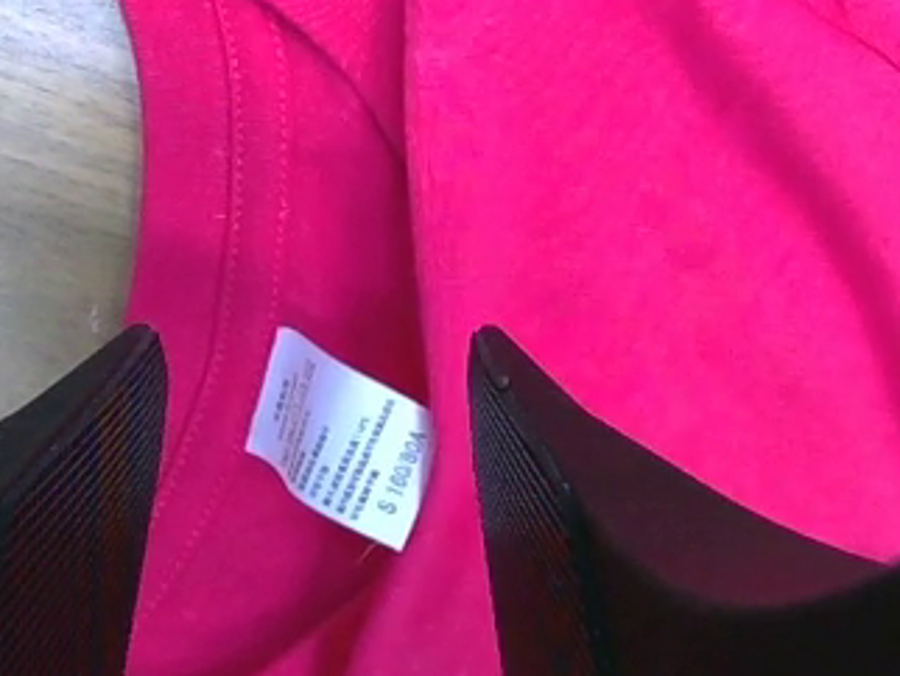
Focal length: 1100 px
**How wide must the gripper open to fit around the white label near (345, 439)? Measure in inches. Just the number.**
1.3

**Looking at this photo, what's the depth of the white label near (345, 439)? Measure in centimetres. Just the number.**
19.0

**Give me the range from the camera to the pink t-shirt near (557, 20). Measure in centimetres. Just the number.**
20.2

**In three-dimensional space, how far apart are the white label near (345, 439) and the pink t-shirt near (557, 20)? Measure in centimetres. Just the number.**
8.5

